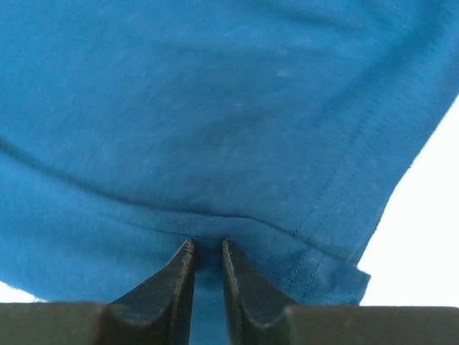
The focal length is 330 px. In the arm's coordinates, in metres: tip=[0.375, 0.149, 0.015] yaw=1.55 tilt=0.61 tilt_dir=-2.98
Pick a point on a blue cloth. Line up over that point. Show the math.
Blue cloth: at (116, 130)
Spot straight below the gripper: (209, 245)
Gap right in the picture ~ -0.044 m
Gap up in the picture ~ 0.051 m
Picture right, in the arm's axes = (cos(yaw), sin(yaw)) = (cos(1.55), sin(1.55)) = (0.021, 1.000)
Picture up, in the arm's axes = (-sin(yaw), cos(yaw)) = (-1.000, 0.021)
Move = gap right * picture right + gap up * picture up = -0.044 * (0.021, 1.000) + 0.051 * (-1.000, 0.021) = (-0.052, -0.043) m
Goal = tip + move = (0.375, 0.149) + (-0.052, -0.043) = (0.323, 0.106) m
Length of the move = sqrt((-0.052)**2 + (-0.043)**2) = 0.067 m
Lined up already (within 0.02 m)? 0.067 >= 0.02, so no
